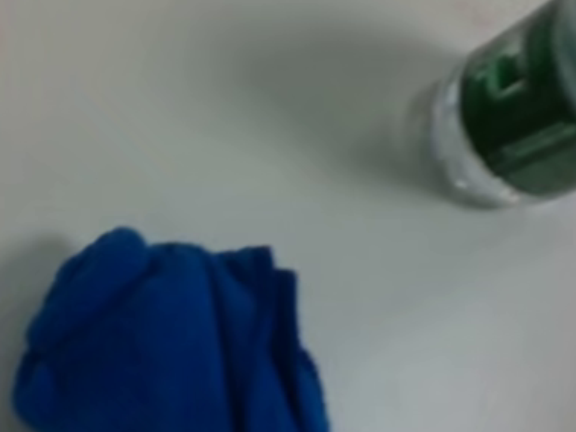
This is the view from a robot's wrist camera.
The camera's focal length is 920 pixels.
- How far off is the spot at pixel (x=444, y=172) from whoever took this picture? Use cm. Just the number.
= 31.9
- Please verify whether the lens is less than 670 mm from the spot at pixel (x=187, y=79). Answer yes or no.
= Yes.
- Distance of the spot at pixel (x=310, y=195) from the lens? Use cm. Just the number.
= 31.2
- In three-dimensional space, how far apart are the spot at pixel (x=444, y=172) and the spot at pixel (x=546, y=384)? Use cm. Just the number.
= 8.2
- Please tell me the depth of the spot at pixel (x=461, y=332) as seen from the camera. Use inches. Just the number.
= 12.6
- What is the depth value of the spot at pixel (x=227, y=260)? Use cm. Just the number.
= 27.0
